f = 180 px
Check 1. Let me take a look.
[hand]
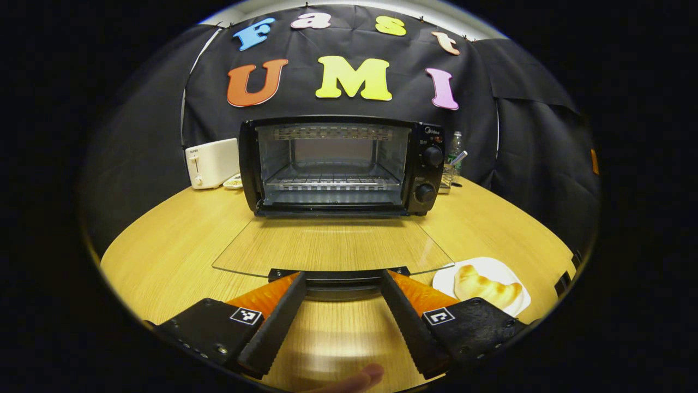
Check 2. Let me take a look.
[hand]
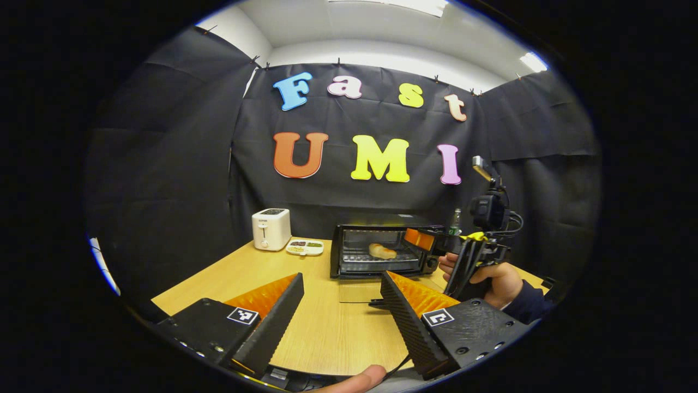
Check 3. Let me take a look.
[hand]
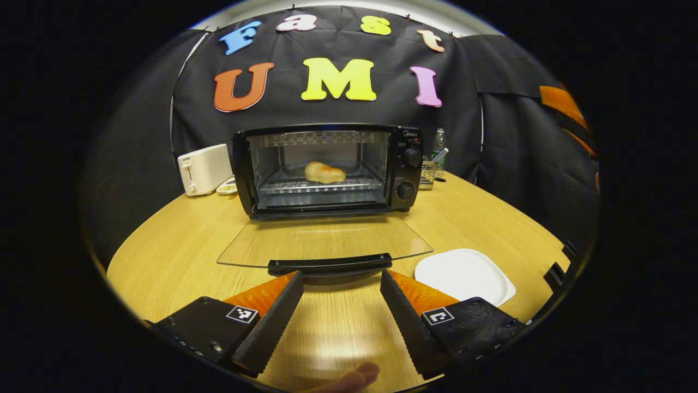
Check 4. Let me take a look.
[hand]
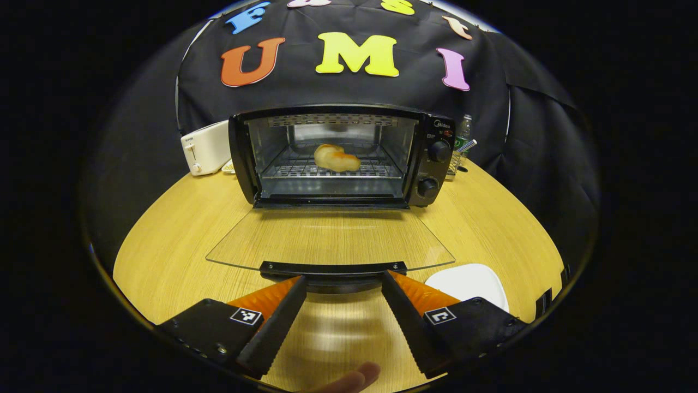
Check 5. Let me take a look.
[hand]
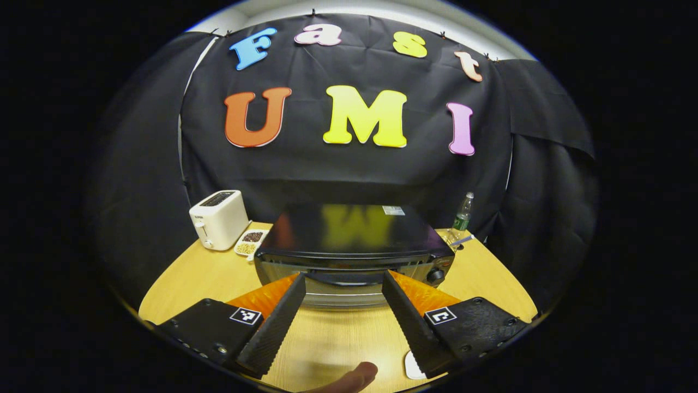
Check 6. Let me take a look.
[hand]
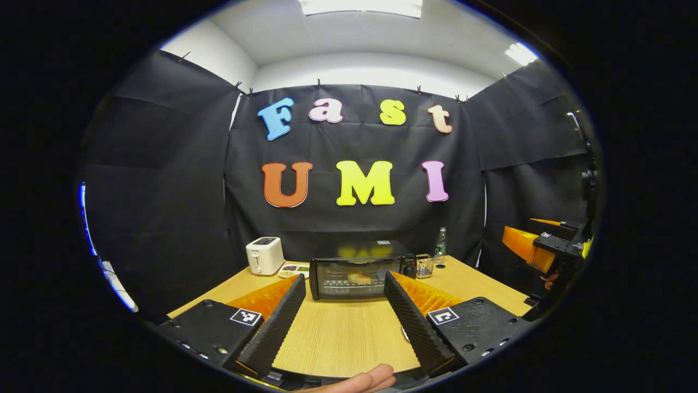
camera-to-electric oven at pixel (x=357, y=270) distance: 476 mm.
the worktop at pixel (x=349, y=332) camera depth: 322 mm.
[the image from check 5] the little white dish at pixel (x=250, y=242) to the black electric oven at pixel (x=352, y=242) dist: 380 mm.
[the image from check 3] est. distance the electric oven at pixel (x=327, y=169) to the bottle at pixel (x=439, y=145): 439 mm.
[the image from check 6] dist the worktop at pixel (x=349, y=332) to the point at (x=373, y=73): 1739 mm.
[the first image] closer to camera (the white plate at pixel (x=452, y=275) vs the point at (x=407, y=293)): The point at (x=407, y=293).
